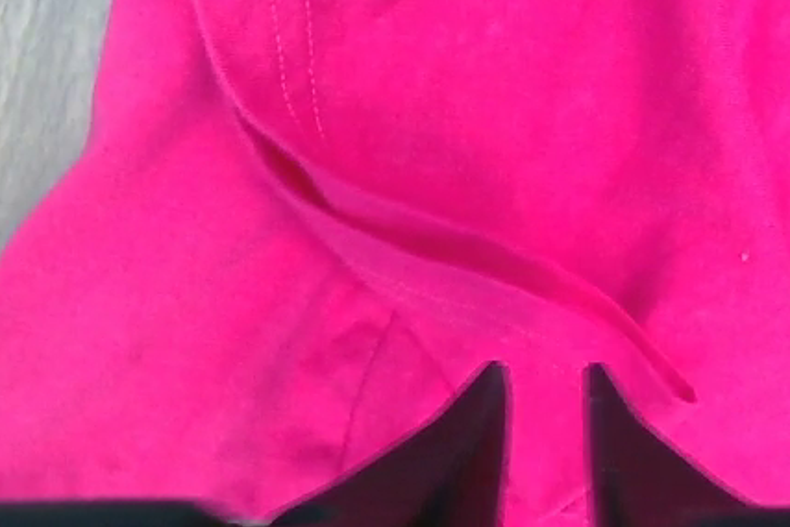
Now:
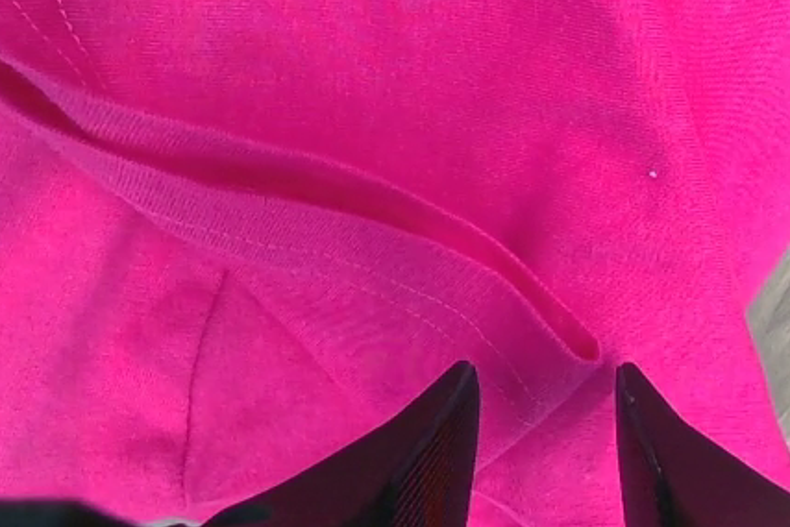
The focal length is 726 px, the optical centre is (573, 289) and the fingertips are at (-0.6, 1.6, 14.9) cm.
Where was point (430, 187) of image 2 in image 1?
[562, 256]
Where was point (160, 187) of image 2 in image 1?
[362, 246]
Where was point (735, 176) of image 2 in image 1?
out of view
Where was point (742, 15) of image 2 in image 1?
out of view
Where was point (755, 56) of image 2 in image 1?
out of view
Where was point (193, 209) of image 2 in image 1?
[383, 264]
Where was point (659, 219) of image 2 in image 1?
[747, 292]
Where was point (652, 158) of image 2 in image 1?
[744, 243]
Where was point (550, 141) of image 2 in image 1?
[662, 226]
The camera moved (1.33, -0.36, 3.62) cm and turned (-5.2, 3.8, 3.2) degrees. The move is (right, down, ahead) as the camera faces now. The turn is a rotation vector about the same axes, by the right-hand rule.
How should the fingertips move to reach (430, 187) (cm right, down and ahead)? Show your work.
Same point in image 1: (562, 256)
Lens distortion: small
Without the rotation = (562, 256) rotated by (5.2, -3.8, -3.2) degrees = (510, 191)
Shift in x = 510 - 430 = 80 px
Pixels from centre = 510 - 573 = -63 px
Depth = (focal length * move right - pixels from centre * move ahead) / shift = (726 * 1.33 - (-63) * 3.62) / 80 = (965.58 - (-228.06)) / 80 = 1193.64 / 80 = 14.9 cm
Right of the camera = (x - centre x) * depth / focal length = (430 - 573) * 14.9 / 726 = -2.9 cm
Down from the camera = (y - centre y) * depth / focal length = (187 - 289) * 14.9 / 726 = -2.1 cm
From the fingertips = (right, down, depth) - fingertips = (-2.9, -2.1, 14.9) - (-0.6, 1.6, 14.9) = (-2.3, -3.7, 0.0) cm
Between the fingers? no
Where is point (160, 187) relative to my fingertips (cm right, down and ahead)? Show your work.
Same point in image 1: (362, 246)
Lens distortion: small
Without the rotation = (362, 246) rotated by (5.2, -3.8, -3.2) degrees = (302, 191)
Shift in x = 302 - 160 = 142 px
Pixels from centre = 302 - 573 = -271 px
Depth = (focal length * move right - pixels from centre * move ahead) / shift = (726 * 1.33 - (-271) * 3.62) / 142 = (965.58 - (-981.02)) / 142 = 1946.6 / 142 = 13.7 cm
Right of the camera = (x - centre x) * depth / focal length = (160 - 573) * 13.7 / 726 = -7.8 cm
Down from the camera = (y - centre y) * depth / focal length = (187 - 289) * 13.7 / 726 = -1.9 cm
From the fingertips = (right, down, depth) - fingertips = (-7.8, -1.9, 13.7) - (-0.6, 1.6, 14.9) = (-7.2, -3.5, -1.2) cm
Between the fingers? no
